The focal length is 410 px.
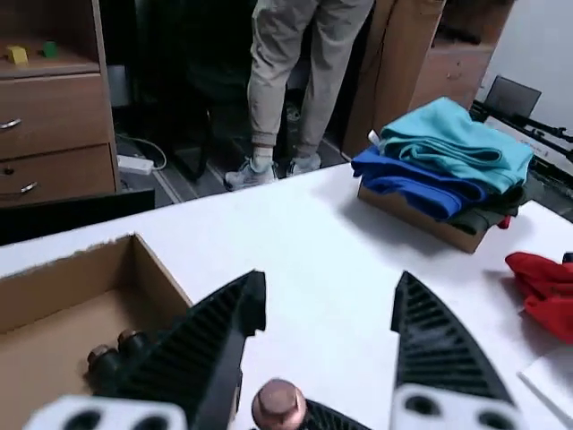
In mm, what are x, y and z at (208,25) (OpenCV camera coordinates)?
(-255, -654, 1446)

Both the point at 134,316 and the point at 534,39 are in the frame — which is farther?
the point at 534,39

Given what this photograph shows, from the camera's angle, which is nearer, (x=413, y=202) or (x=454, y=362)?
(x=454, y=362)

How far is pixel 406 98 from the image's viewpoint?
4.913ft

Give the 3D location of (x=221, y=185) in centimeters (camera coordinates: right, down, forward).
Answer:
(-21.0, -8.7, 145.2)

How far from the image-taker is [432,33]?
1.348 meters

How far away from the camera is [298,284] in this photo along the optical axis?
0.366 m

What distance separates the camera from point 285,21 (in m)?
1.123

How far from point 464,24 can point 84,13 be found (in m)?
1.597

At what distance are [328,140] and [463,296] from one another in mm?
1571

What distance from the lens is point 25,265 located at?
33.9cm

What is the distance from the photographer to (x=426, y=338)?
0.305ft

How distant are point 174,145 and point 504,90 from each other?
5.481 ft

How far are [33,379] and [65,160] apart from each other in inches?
32.08

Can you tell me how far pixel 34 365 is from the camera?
275 millimetres

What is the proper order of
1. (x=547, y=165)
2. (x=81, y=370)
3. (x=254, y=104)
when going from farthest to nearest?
1. (x=547, y=165)
2. (x=254, y=104)
3. (x=81, y=370)

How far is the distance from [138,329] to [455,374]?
0.273 m

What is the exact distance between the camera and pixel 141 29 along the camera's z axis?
4.614 ft

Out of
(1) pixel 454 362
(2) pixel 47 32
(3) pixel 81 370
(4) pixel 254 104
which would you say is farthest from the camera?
(4) pixel 254 104

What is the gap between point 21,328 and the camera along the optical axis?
0.964ft

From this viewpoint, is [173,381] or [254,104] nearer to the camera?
[173,381]

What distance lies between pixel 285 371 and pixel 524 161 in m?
0.356

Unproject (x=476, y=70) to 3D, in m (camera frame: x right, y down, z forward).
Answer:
(0.806, -0.573, 1.674)
